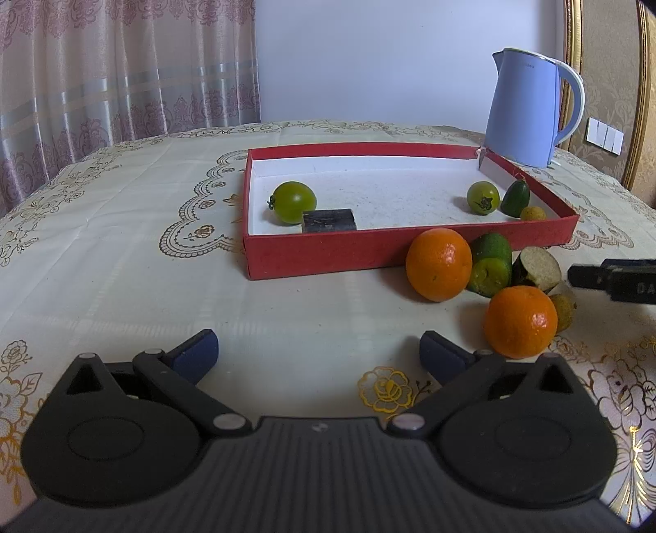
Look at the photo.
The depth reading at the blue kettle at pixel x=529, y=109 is 42 cm.
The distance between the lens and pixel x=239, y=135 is 52 cm.
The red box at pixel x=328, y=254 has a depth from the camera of 19 cm.
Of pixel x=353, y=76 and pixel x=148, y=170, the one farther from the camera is pixel x=353, y=76.
